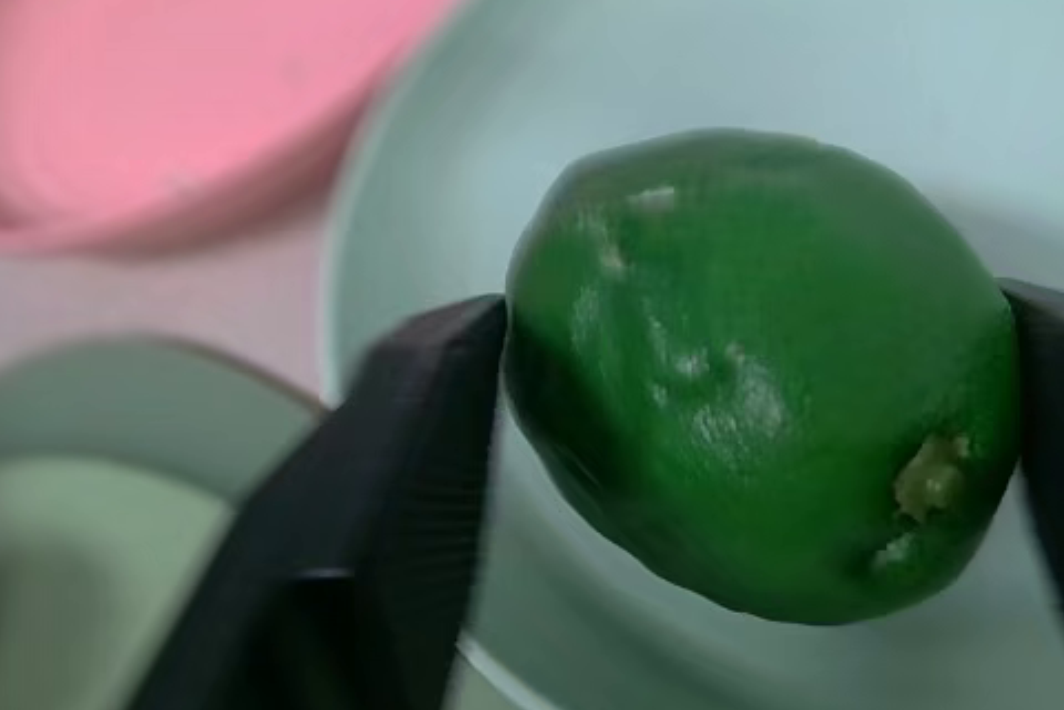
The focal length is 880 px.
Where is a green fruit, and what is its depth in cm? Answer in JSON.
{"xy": [763, 364], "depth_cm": 8.1}
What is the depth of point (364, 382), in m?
0.08
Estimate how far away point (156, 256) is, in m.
0.20
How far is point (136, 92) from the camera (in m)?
0.24
